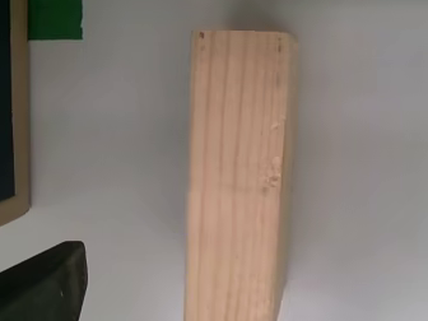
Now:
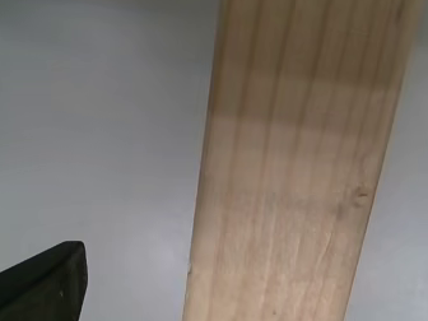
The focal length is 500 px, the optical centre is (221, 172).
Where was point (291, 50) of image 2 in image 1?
[227, 107]
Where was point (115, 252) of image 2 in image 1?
[144, 258]
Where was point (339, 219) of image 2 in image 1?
[264, 196]
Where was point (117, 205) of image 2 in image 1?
[143, 224]
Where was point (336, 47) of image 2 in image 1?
[250, 103]
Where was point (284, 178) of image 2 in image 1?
[232, 176]
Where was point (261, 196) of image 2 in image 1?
[221, 188]
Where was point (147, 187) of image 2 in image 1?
[162, 209]
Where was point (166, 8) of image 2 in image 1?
[166, 92]
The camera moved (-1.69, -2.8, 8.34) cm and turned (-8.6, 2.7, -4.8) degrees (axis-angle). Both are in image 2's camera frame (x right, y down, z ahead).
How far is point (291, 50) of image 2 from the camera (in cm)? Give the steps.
In image 1: (227, 107)
Lens distortion: small
Without the rotation = (227, 107) rotated by (8.6, -2.7, 4.8) degrees = (212, 28)
Shift in x = 212 - 291 = -79 px
Pixels from centre = 212 - 221 = -9 px
Depth = (focal length * move right - pixels from centre * move ahead) / shift = (500 * (-1.69) - (-9) * 8.34) / (-79) = (-845 - (-75.06)) / (-79) = -769.94 / (-79) = 9.7 cm
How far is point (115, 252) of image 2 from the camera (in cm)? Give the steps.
In image 1: (144, 258)
Lens distortion: small
Without the rotation = (144, 258) rotated by (8.6, -2.7, 4.8) degrees = (117, 175)
Shift in y = 175 - 252 = -77 px
Pixels from centre = 175 - 172 = 3 px
Depth = (focal length * move down - pixels from centre * move ahead) / shift = (500 * (-2.8) - 3 * 8.34) / (-77) = (-1400 - 25.02) / (-77) = -1425.02 / (-77) = 18.5 cm
